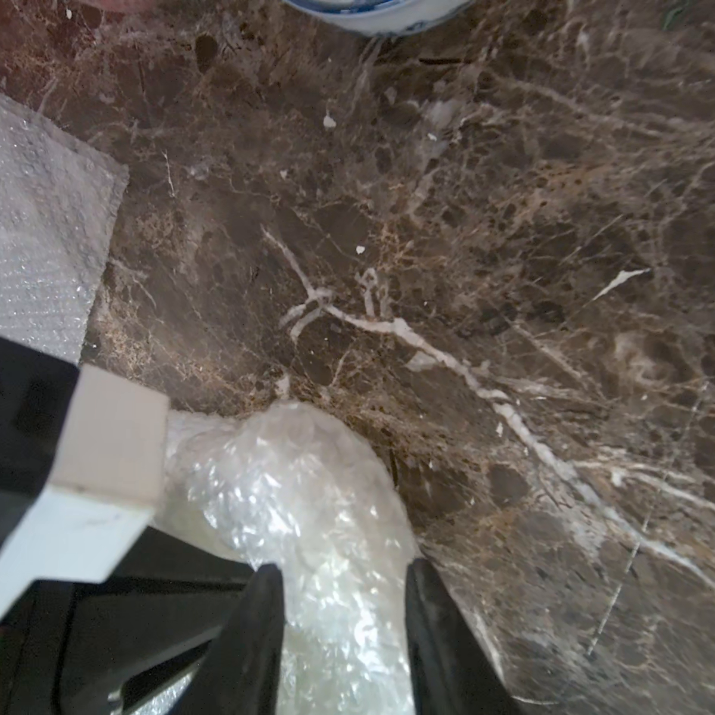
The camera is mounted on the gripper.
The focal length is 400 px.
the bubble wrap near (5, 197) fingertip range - 354 mm.
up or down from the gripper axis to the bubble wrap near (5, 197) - Up.
